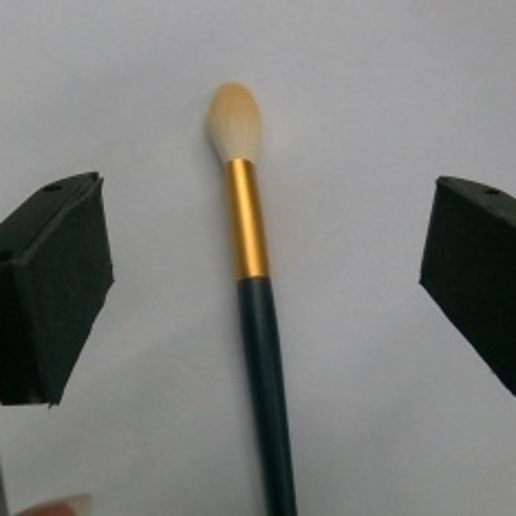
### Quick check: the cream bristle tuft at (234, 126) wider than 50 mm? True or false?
false

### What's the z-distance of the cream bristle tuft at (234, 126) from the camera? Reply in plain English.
The z-distance from the camera to the cream bristle tuft at (234, 126) is 18.4 cm.

